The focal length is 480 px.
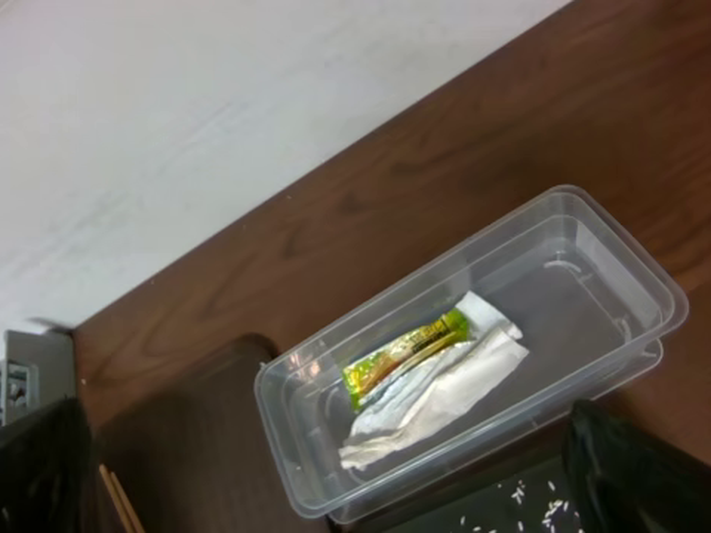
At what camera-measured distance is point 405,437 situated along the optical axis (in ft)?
1.43

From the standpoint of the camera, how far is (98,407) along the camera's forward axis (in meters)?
0.62

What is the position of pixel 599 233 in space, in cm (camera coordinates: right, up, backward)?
(18.5, 2.5, -37.8)

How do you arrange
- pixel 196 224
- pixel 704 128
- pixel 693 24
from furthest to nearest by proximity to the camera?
pixel 196 224
pixel 693 24
pixel 704 128

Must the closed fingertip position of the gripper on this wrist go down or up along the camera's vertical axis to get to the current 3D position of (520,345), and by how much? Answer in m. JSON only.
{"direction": "down", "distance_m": 0.034}

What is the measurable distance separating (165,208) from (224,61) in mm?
206

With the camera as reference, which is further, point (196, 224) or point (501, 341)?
point (196, 224)

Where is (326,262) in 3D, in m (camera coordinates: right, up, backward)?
(-0.035, 0.004, -0.566)

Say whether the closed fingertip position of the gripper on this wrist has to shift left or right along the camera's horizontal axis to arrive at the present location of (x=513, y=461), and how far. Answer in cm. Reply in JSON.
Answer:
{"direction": "right", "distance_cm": 13.8}

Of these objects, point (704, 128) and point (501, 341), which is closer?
point (501, 341)

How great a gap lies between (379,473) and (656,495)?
39.5 centimetres

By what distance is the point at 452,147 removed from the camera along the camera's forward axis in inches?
22.03

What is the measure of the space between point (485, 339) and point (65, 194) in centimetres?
47.4

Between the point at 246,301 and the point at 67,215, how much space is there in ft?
0.77

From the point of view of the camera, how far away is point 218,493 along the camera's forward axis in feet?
1.65

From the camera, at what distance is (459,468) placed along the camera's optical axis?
42.4 centimetres

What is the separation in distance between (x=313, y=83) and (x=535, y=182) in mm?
260

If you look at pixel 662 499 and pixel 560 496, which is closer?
pixel 662 499

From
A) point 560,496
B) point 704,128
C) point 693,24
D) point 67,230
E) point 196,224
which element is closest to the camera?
point 560,496

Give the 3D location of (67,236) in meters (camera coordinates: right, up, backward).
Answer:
(-0.354, 0.037, -0.563)

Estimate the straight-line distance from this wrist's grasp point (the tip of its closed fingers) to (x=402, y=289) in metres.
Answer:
0.35

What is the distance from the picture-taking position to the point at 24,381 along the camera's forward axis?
0.58m

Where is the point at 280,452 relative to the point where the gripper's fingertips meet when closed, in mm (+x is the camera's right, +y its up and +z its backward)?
(-54, -117, -294)

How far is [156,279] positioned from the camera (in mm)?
669

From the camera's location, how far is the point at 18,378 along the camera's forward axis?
581mm

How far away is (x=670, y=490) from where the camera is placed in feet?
0.23

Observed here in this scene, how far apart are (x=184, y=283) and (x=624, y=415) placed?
1.704ft
